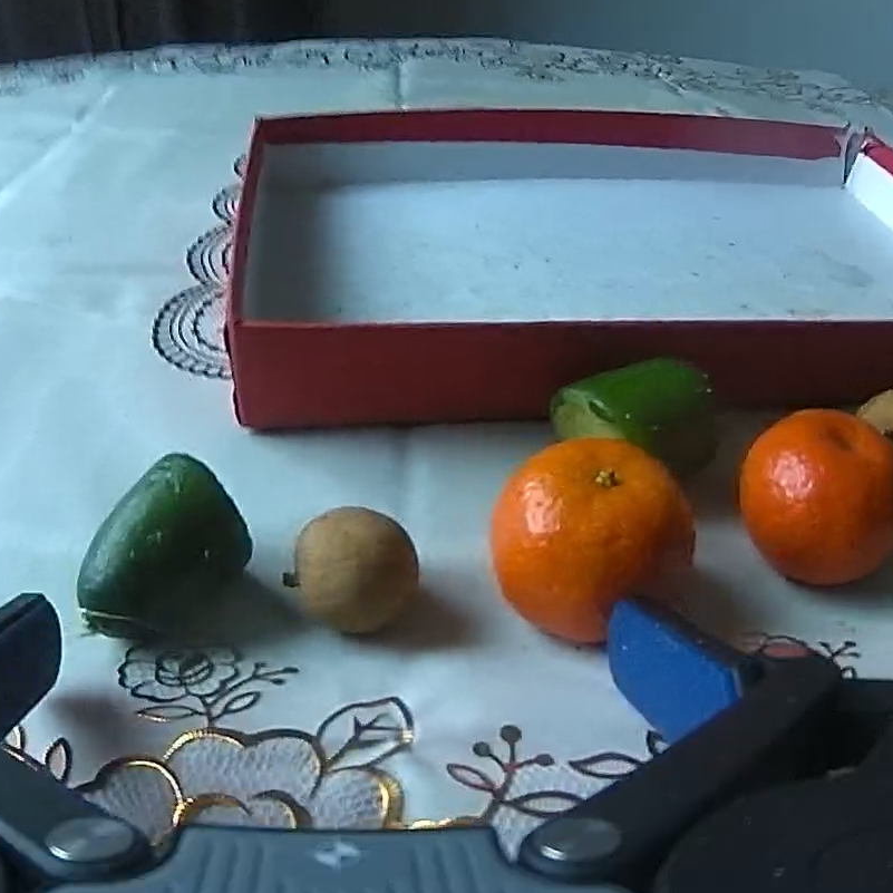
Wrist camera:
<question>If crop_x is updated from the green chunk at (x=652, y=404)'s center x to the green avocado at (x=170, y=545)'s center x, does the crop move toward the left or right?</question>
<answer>left</answer>
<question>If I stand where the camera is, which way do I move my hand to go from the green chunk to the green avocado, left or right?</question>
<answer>left</answer>
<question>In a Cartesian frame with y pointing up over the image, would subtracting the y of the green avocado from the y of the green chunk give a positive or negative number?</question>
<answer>positive</answer>
